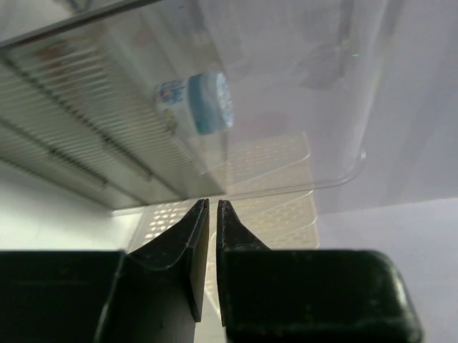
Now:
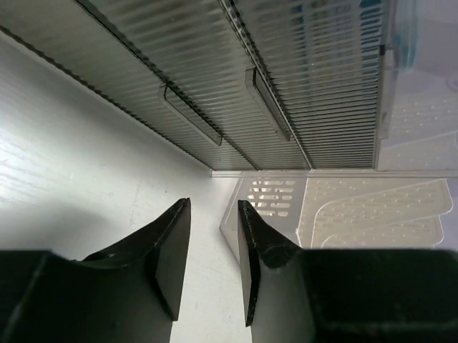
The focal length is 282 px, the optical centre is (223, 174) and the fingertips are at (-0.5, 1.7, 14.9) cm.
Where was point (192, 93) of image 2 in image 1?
[71, 156]
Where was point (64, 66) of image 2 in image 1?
out of view
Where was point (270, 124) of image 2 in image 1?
[131, 172]
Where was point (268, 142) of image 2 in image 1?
[138, 183]
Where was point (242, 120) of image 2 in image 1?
[114, 170]
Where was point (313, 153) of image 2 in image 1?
[176, 188]
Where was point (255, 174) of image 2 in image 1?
[152, 209]
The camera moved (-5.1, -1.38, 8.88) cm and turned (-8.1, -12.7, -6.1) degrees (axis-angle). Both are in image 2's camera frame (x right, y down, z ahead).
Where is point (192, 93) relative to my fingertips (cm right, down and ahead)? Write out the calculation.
Same point in image 1: (71, 156)
Lens distortion: small
Corrected for the turn = (71, 156) rotated by (8.1, 12.7, 6.1) degrees = (146, 107)
Disparity in x = 146 - 192 = -46 px
Pixels from centre = 146 - 223 = -77 px
Depth = (focal length × move right - pixels from centre × move ahead) / disparity = (282 × (-5.1) - (-77) × 8.88) / (-46) = (-1438.2 - (-683.76)) / (-46) = -754.44 / (-46) = 16.4 cm
Right of the camera = (x - centre x) × depth / focal length = (192 - 223) × 16.4 / 282 = -1.8 cm
Down from the camera = (y - centre y) × depth / focal length = (93 - 174) × 16.4 / 282 = -4.7 cm
From the fingertips = (right, down, depth) - fingertips = (-1.8, -4.7, 16.4) - (-0.5, 1.7, 14.9) = (-1.3, -6.4, 1.5) cm
Would the fingertips close on that exact spot? no
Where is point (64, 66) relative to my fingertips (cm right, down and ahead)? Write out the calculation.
Same point in image 1: out of view, so can't triangulate
Estimated depth ≈ 14.9 cm
Right of the camera = (x - centre x) × depth / focal length = (64 - 223) × 14.9 / 282 = -8.4 cm
Down from the camera = (y - centre y) × depth / focal length = (66 - 174) × 14.9 / 282 = -5.7 cm
From the fingertips = (right, down, depth) - fingertips = (-8.4, -5.7, 14.9) - (-0.5, 1.7, 14.9) = (-7.9, -7.4, 0.0) cm
Would the fingertips close on that exact spot? no
